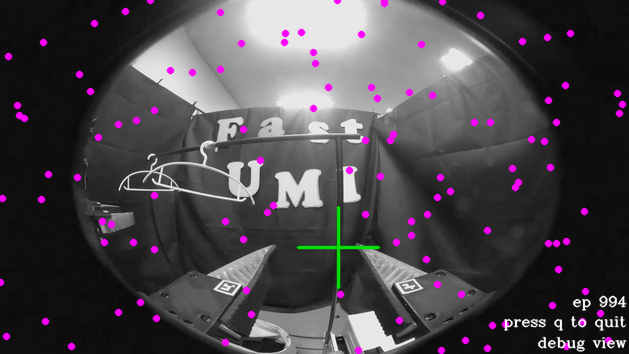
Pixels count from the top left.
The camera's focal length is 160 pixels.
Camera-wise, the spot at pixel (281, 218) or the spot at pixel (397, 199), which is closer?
The spot at pixel (397, 199).

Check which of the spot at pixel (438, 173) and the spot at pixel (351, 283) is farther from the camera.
The spot at pixel (351, 283).

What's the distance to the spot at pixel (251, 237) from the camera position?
~93.7 cm.

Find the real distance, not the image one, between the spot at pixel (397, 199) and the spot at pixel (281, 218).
~74.4 cm.

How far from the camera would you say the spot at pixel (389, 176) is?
~96.3 cm.

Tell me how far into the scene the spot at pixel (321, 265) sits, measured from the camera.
~95.3 cm.

